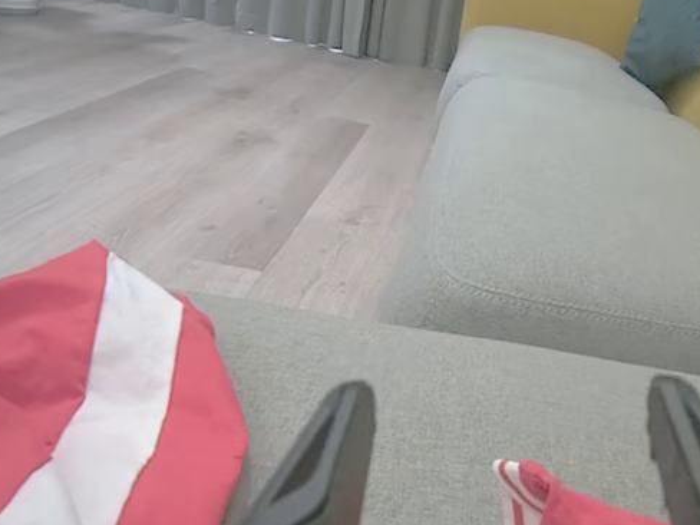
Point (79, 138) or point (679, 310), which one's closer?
Point (679, 310)

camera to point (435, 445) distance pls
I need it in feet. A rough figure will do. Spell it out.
One foot

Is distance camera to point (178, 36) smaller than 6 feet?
No

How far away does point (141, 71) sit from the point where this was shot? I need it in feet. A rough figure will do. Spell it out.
Nine feet

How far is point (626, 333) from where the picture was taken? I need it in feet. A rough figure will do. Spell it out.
Two feet

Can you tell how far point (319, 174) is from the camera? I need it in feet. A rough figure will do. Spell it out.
Six feet

